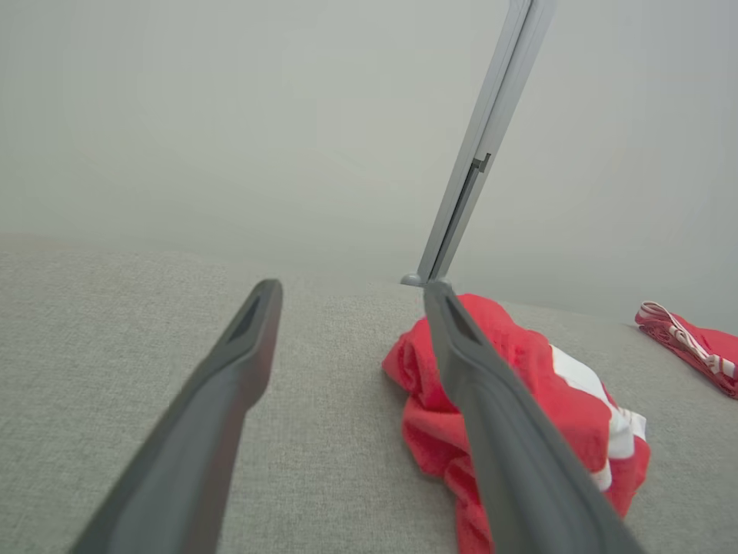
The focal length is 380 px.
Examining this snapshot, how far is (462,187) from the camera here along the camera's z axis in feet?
2.273

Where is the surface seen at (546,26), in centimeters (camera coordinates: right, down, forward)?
(27.5, -38.9, 56.5)

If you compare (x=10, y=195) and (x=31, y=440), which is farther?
(x=10, y=195)

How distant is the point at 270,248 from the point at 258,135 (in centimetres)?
20.8

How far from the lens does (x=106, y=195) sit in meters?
0.638

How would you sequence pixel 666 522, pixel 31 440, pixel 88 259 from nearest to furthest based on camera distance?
pixel 31 440, pixel 666 522, pixel 88 259

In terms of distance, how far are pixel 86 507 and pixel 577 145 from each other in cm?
78.3

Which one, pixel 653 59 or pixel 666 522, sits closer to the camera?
pixel 666 522

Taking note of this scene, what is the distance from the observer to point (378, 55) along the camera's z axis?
56.8 cm

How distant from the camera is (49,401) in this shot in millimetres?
214

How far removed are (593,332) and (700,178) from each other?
0.514 m

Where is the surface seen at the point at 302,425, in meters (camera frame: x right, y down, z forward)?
(-0.042, 0.095, 0.240)

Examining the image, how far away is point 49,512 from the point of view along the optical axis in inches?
6.62

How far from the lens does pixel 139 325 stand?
0.935ft

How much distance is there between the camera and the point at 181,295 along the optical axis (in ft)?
1.090

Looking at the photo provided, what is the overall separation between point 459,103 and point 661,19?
0.345m

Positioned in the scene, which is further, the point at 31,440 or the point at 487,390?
the point at 31,440

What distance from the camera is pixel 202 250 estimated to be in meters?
0.703

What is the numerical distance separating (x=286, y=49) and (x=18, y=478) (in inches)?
23.01

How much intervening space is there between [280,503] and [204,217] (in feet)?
1.913

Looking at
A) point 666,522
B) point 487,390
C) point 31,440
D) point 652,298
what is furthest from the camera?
point 652,298

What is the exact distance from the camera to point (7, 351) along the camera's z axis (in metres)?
0.237

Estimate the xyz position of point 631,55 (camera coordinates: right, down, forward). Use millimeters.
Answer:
(430, -363, 592)
